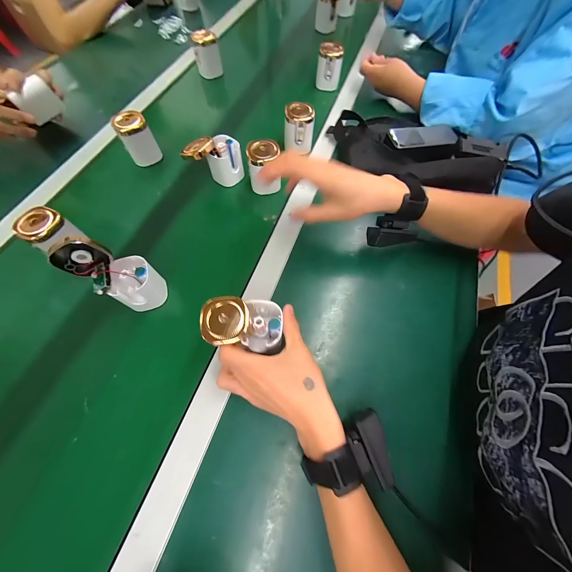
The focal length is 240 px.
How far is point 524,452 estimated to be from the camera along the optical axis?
0.616ft

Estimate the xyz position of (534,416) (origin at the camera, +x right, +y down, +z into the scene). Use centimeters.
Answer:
(20.0, 10.5, 19.4)

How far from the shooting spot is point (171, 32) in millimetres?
703

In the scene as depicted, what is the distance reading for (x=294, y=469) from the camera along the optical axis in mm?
278

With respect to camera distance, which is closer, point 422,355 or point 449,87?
point 422,355

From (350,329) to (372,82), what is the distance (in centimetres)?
56.9

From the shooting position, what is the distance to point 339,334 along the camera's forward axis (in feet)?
1.13

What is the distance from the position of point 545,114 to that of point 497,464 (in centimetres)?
57.7

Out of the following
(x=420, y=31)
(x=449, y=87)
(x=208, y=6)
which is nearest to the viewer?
(x=449, y=87)

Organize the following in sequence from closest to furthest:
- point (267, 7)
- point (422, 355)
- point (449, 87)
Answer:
1. point (422, 355)
2. point (449, 87)
3. point (267, 7)

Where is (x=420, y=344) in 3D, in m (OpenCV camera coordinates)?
(0.192, 0.083, 0.343)

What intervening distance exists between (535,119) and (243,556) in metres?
0.78

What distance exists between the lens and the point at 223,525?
255 mm

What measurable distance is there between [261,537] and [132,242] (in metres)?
0.50

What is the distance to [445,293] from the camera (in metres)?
0.37

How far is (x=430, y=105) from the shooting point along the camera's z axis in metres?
0.48

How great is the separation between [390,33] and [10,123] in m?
0.92

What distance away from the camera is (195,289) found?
20.53 inches

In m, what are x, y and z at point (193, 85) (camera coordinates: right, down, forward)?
(-0.239, -0.519, 0.624)

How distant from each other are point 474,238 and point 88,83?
93.7 cm

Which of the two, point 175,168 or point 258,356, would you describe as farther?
point 175,168

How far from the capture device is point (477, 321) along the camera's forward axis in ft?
1.17

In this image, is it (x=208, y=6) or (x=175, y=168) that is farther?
(x=208, y=6)
